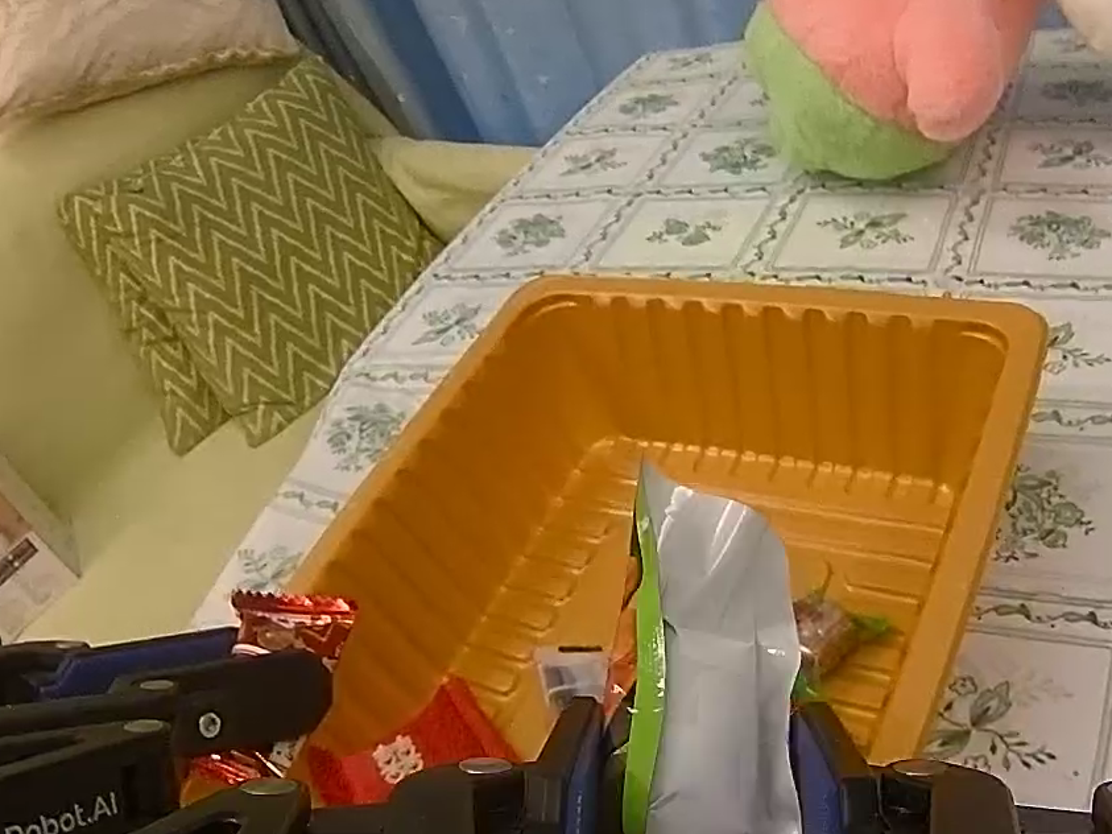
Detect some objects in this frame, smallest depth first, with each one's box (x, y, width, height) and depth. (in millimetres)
1. red snack packet: [230, 590, 126, 79]; 216 mm
2. red snack packet: [301, 677, 215, 128]; 309 mm
3. orange plastic bin: [295, 277, 751, 483]; 359 mm
4. green zigzag pillow: [63, 58, 375, 387]; 1107 mm

